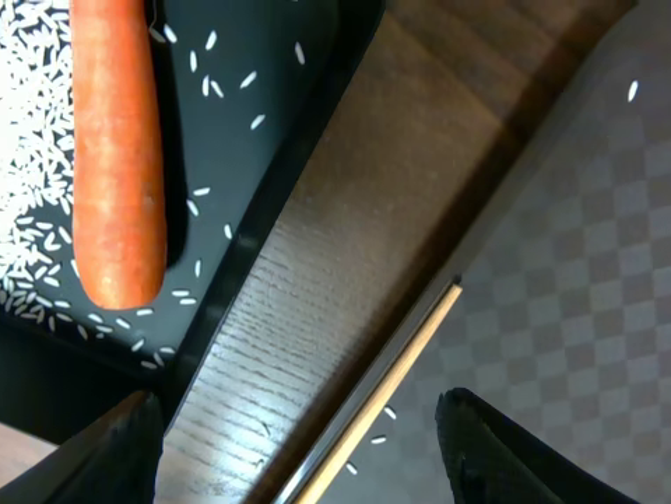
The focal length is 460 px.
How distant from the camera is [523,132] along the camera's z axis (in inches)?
6.84

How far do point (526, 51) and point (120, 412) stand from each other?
0.559 ft

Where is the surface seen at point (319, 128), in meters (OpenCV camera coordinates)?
(-0.006, -0.044, 0.163)

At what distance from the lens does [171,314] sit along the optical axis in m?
0.178

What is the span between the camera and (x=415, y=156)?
17.3cm

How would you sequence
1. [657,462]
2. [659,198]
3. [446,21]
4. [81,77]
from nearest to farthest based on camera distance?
[81,77], [446,21], [659,198], [657,462]

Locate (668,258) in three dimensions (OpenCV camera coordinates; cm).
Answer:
(13.1, 0.3, 18.8)

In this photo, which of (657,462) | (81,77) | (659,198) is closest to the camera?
(81,77)

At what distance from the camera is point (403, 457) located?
0.667ft

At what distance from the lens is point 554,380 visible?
0.199 meters

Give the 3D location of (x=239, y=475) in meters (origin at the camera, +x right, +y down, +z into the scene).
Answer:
(-0.044, 0.101, 0.203)

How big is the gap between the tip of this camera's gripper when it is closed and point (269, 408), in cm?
10.8

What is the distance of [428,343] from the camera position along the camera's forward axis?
0.190 metres

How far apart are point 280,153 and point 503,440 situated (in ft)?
0.403

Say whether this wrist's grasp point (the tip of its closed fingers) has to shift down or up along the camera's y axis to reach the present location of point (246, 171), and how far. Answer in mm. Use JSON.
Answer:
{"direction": "up", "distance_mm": 64}

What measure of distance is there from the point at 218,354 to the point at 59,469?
0.129m

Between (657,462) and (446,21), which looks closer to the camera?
(446,21)

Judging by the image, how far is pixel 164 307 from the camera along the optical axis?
6.95 inches

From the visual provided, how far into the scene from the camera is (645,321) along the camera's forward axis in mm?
195

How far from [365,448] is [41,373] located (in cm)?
13.6

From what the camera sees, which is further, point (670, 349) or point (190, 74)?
point (670, 349)

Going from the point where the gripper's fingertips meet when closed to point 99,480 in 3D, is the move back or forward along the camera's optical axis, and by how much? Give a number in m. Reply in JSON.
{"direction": "back", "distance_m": 0.029}

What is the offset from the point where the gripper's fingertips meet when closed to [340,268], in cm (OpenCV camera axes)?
(1.0, -2.8, 8.7)

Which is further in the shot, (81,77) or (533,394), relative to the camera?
(533,394)

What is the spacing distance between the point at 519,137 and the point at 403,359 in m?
0.096

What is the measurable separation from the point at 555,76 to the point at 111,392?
0.671ft

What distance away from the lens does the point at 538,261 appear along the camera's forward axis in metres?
0.184
